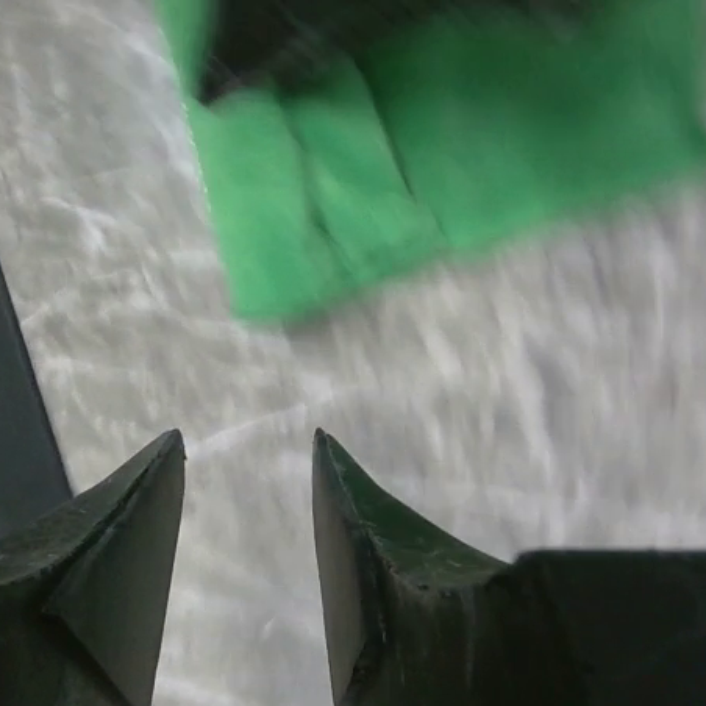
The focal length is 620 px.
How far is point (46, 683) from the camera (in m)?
0.062
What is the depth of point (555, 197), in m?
0.220
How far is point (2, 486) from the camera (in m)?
0.297
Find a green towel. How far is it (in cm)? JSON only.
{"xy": [461, 136], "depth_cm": 22.1}
